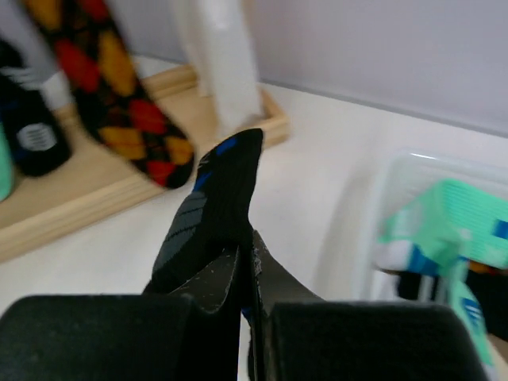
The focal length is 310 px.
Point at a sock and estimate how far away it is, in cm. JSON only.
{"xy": [119, 114], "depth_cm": 32.2}
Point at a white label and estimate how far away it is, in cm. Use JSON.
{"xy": [34, 136], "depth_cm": 51.4}
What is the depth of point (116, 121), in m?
0.324
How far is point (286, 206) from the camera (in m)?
0.478
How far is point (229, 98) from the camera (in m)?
0.425
